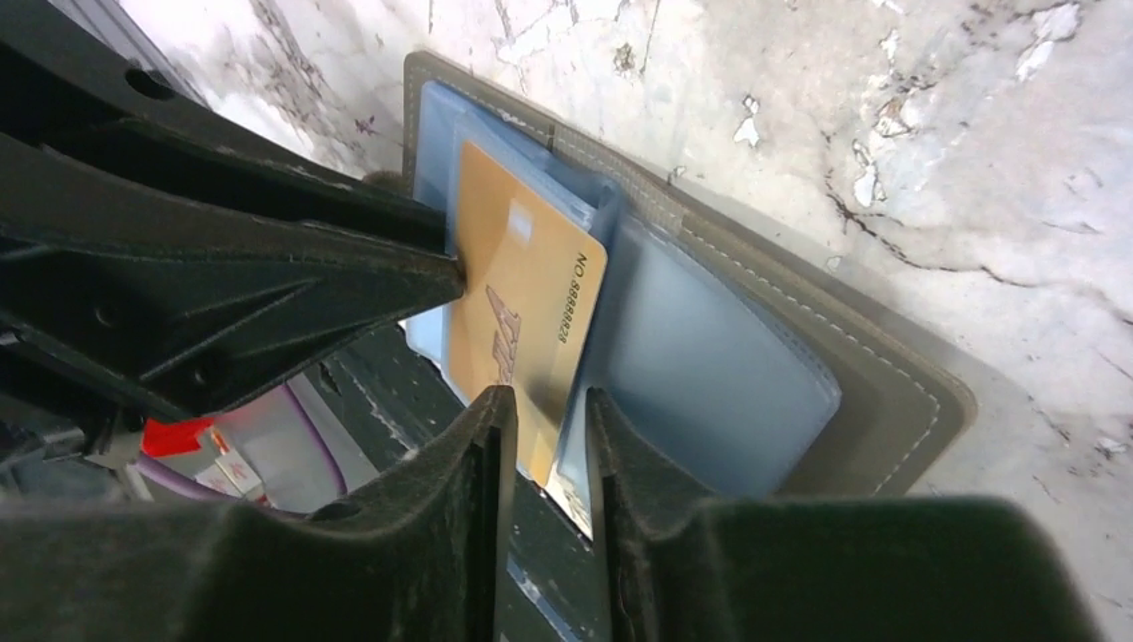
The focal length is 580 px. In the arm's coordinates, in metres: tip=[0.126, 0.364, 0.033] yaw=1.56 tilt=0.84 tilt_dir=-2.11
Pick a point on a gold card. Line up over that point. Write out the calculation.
Gold card: at (532, 260)
Going straight down, the gripper lands at: (549, 397)
Gap right in the image ≈ -0.004 m
Gap up in the image ≈ 0.036 m
Image right, in the arm's axes = (cos(yaw), sin(yaw)) = (cos(1.56), sin(1.56)) = (0.011, 1.000)
Image up, in the arm's axes = (-sin(yaw), cos(yaw)) = (-1.000, 0.011)
Move = gap right × image right + gap up × image up = -0.004 × (0.011, 1.000) + 0.036 × (-1.000, 0.011) = (-0.036, -0.004) m
Goal = tip + move = (0.126, 0.364) + (-0.036, -0.004) = (0.090, 0.360) m
Distance to move = √((-0.036)² + (-0.004)²) = 0.036 m
Lined up before the move (within 0.02 m)? 0.036 ≥ 0.02, so no
